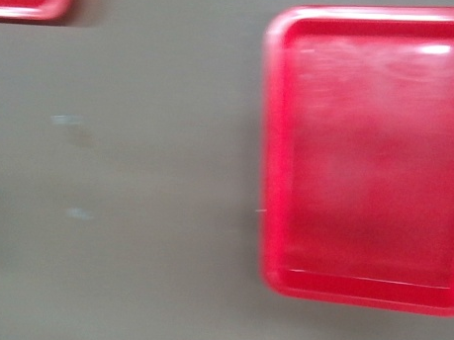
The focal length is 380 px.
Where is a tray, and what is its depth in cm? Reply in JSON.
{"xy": [402, 155], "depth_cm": 43.7}
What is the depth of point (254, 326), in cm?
56.8
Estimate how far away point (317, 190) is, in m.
0.472
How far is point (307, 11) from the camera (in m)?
0.378
